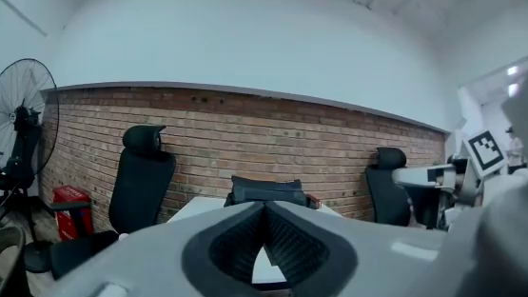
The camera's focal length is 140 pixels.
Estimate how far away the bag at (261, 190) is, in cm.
56.0
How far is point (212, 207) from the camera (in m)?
0.69
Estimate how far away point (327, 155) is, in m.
0.95
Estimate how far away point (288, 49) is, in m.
0.85
